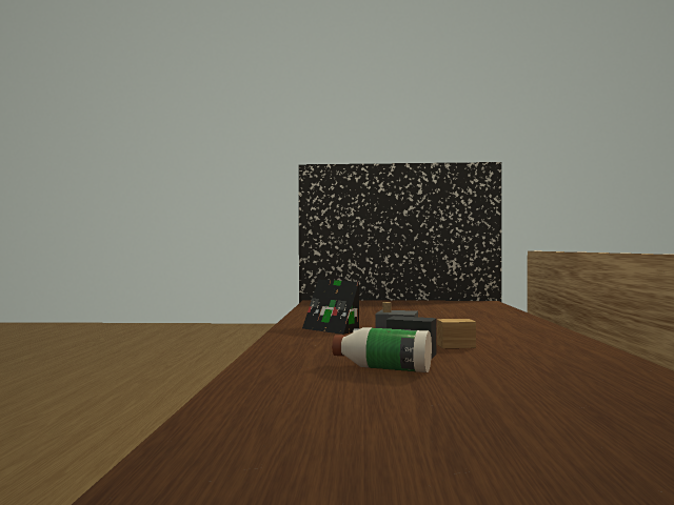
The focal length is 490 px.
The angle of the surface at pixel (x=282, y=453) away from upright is 90 deg.
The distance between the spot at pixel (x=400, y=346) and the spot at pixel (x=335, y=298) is 375 mm.
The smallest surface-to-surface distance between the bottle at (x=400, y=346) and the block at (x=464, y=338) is 134 mm.
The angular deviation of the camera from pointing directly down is 89 deg.
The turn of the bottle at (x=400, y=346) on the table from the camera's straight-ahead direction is 70 deg.
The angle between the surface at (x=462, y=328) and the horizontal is 90 deg.
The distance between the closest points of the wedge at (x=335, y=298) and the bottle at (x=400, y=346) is 235 mm.
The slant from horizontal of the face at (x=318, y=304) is 63 deg.
